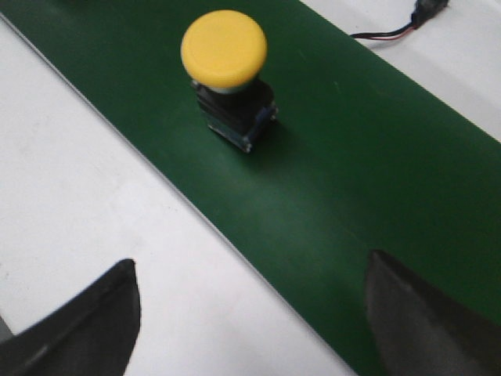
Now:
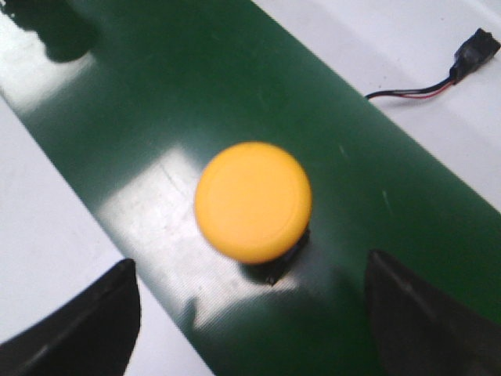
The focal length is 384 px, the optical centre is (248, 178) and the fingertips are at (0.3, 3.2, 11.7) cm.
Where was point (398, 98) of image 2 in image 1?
[370, 40]
